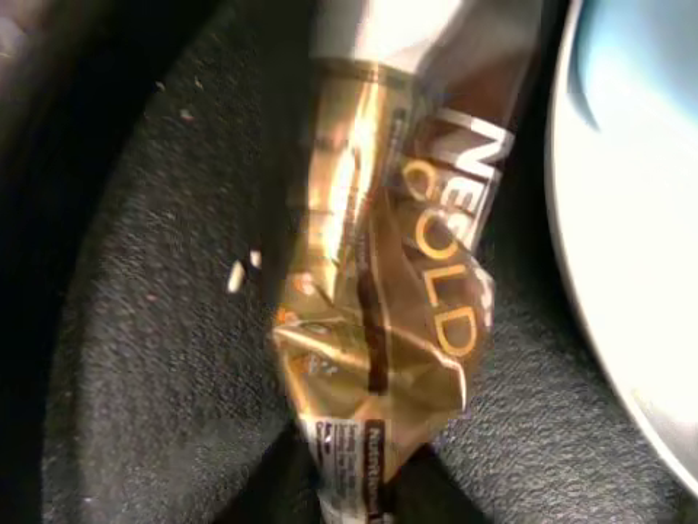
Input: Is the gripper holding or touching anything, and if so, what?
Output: It's unclear; possibly the wrapper's lower end
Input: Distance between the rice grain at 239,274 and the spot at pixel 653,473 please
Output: approx. 11.3 centimeters
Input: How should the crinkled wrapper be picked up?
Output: Pinch a raised fold gently
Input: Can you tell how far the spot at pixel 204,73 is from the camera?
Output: approx. 10.9 centimeters
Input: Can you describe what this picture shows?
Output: A crumpled shiny gold and brown wrapper lies on a dark textured surface with a few pale crumbs, next to a rounded white object.
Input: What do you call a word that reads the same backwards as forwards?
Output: A palindrome
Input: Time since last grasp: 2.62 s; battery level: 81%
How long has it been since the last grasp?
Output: It has been 2.62 s since the last grasp.
